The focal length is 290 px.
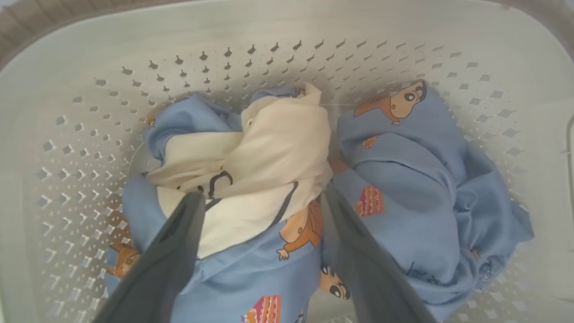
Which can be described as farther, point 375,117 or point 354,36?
point 375,117

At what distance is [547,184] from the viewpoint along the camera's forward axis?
164mm

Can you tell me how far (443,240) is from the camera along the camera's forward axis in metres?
0.15

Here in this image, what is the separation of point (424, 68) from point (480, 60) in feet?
0.09

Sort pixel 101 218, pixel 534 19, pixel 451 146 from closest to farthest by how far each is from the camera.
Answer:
pixel 534 19, pixel 101 218, pixel 451 146

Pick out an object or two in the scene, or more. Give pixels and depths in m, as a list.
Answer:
- cream basket [547, 117]: 0.153 m
- cream-white garment [259, 164]: 0.156 m

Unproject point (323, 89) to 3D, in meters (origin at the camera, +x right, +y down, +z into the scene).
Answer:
(0.022, -0.044, 0.177)

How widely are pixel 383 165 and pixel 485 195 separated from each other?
6.0 centimetres

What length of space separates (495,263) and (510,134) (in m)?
0.07

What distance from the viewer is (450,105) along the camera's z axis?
19.1 centimetres

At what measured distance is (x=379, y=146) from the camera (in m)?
0.19

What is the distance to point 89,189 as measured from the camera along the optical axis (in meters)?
0.14

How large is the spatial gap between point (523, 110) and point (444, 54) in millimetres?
56

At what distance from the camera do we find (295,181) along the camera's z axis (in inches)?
6.14

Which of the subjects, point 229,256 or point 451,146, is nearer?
point 229,256

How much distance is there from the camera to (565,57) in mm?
130

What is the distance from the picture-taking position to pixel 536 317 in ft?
0.58

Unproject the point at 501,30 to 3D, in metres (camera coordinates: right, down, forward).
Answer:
(0.095, -0.058, 0.129)
